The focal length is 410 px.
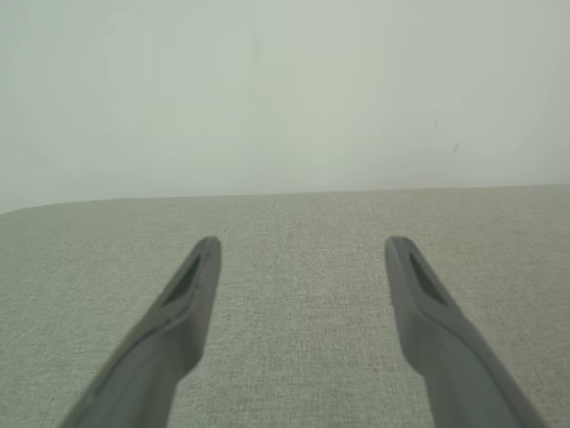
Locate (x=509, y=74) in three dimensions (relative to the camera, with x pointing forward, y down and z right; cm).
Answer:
(53.5, -18.4, 29.7)

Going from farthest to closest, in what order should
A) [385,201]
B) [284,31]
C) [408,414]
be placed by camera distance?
1. [284,31]
2. [385,201]
3. [408,414]

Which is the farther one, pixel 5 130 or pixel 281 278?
pixel 5 130

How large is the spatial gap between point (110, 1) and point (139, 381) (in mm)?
547

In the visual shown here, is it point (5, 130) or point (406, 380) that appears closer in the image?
point (406, 380)

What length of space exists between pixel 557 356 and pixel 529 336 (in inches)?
0.69

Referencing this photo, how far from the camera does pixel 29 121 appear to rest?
1.832ft

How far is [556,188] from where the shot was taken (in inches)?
16.24

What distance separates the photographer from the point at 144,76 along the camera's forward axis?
1.760ft

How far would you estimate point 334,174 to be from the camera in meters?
0.592

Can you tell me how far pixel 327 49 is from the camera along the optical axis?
1.719 ft

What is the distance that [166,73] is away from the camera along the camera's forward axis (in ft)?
1.757

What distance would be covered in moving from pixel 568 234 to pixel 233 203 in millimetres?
303

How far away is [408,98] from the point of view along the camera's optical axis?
0.549 m

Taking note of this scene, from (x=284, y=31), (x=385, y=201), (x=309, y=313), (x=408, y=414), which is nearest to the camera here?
(x=408, y=414)

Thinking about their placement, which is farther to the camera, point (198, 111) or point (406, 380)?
point (198, 111)

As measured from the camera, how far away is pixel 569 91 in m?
0.542

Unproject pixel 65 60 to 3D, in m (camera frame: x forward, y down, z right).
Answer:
(0.528, -0.193, -0.275)

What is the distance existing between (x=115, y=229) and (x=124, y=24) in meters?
0.276

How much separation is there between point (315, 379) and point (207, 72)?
43.4 cm

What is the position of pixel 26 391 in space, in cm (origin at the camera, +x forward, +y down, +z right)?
(22.3, 9.9, -14.4)

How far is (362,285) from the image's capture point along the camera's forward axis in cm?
27.7

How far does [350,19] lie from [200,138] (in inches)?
9.63
